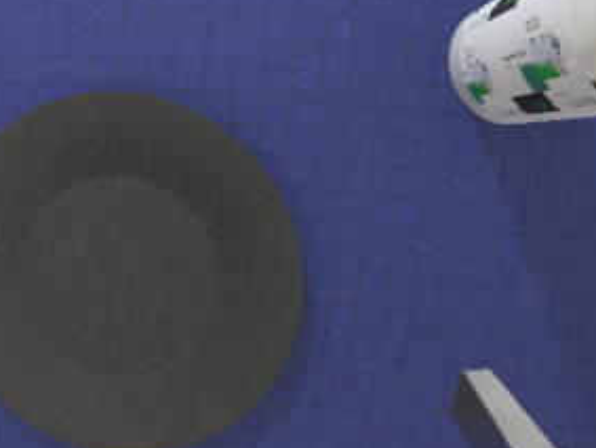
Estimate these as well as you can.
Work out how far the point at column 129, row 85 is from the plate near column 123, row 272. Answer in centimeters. 9 cm.
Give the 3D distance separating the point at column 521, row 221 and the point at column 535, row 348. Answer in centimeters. 7 cm.
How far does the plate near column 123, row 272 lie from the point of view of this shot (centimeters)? 25 cm.
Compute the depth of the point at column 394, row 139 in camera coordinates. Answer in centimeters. 26 cm.
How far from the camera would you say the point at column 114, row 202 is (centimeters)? 25 cm.
